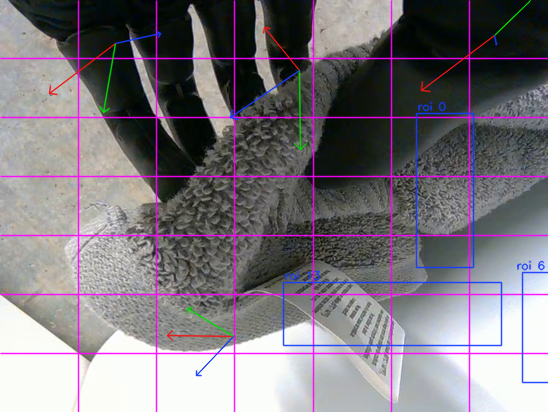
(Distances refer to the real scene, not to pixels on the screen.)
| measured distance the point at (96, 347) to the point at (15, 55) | 472mm |
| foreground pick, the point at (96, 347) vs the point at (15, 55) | the point at (15, 55) |
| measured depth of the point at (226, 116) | 596mm |
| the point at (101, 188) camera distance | 547mm |
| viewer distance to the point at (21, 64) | 485mm |
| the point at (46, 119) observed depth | 506mm |
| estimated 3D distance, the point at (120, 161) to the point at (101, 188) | 53mm |
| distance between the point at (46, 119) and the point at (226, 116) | 277mm |
